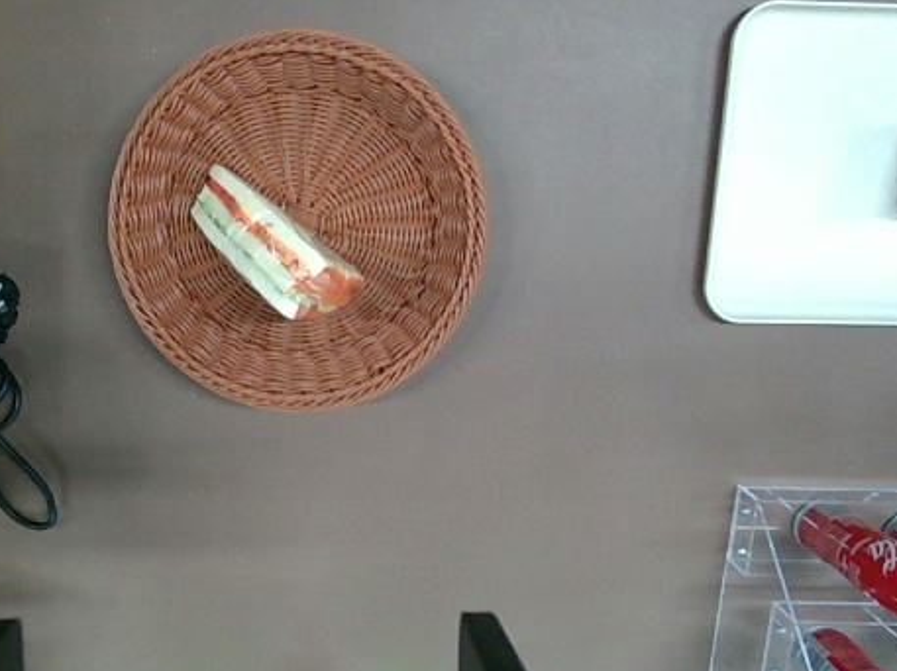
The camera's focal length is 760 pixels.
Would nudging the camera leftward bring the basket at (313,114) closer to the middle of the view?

yes

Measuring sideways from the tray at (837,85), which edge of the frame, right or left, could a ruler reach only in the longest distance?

left

